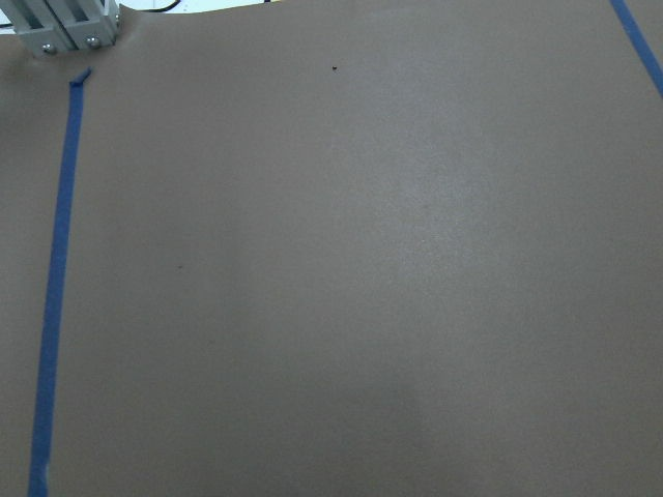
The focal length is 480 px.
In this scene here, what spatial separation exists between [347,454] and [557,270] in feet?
0.500

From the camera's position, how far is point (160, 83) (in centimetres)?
34.6

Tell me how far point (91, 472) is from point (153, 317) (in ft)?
0.270

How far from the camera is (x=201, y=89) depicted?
341mm

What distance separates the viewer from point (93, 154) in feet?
1.056

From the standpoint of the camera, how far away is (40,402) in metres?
0.254

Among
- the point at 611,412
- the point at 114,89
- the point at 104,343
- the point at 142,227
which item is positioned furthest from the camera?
the point at 114,89

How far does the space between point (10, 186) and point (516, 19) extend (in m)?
0.372

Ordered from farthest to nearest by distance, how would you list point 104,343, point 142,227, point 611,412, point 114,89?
1. point 114,89
2. point 142,227
3. point 104,343
4. point 611,412

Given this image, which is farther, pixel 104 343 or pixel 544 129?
pixel 544 129

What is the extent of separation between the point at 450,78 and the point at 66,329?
0.291 meters

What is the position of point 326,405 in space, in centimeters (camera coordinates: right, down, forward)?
(-0.3, 8.1, 24.6)

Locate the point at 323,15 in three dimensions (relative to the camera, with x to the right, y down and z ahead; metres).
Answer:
(-0.007, -0.177, 0.365)

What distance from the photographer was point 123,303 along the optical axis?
27.6 centimetres

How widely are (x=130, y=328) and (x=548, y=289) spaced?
0.770 feet

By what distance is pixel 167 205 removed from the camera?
0.302 metres

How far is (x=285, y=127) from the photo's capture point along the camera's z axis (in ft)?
1.059

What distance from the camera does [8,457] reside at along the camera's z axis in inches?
9.58

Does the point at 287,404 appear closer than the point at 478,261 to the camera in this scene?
Yes

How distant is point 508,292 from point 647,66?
0.657 ft

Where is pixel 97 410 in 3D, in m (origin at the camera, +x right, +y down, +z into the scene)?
(-0.123, 0.086, 0.251)

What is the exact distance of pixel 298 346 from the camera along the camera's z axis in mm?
260
